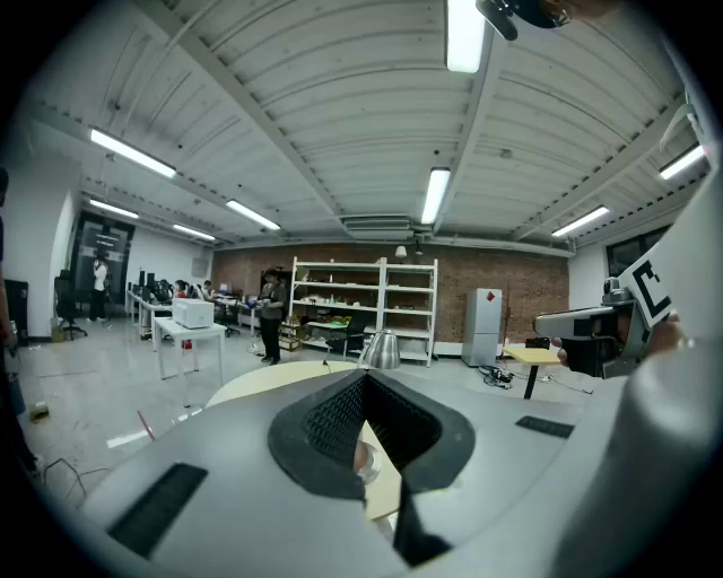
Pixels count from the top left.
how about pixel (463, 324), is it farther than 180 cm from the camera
yep
